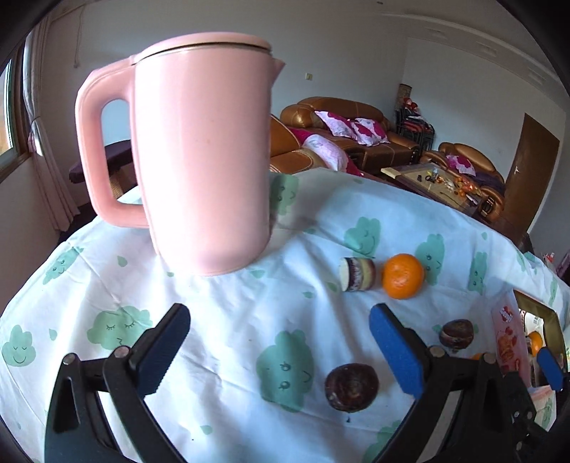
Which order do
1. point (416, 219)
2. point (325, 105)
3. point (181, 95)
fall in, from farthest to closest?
point (325, 105) → point (416, 219) → point (181, 95)

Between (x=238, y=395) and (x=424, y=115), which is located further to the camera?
(x=424, y=115)

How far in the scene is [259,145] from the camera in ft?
0.57

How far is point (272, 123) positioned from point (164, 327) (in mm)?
1113

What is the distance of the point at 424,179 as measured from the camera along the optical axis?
56.77 inches

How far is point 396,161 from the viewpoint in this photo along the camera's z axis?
241.5 cm

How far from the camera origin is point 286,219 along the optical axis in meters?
0.28

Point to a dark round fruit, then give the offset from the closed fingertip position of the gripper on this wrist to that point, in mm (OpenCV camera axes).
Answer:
(351, 387), offset (49, 62, -13)

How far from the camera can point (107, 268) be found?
173 mm

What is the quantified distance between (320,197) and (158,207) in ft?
0.60

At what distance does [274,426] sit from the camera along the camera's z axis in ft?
0.35

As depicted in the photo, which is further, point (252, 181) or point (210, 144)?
point (252, 181)

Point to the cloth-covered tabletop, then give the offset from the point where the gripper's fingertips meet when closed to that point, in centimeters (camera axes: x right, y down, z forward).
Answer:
[228,320], offset (-4.2, 3.0, 4.2)

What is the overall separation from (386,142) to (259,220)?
3.10m

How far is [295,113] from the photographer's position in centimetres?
208.8

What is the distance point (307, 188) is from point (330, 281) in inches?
4.75

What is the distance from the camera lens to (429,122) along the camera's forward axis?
2.94m

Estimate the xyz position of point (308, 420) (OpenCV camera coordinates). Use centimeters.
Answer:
(2.0, 12.1, 11.2)

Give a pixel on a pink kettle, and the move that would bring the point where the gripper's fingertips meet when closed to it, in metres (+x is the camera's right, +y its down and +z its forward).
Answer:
(202, 152), offset (-0.055, -0.101, 0.012)

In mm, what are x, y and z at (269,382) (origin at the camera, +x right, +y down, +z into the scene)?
(-6, 99, 133)
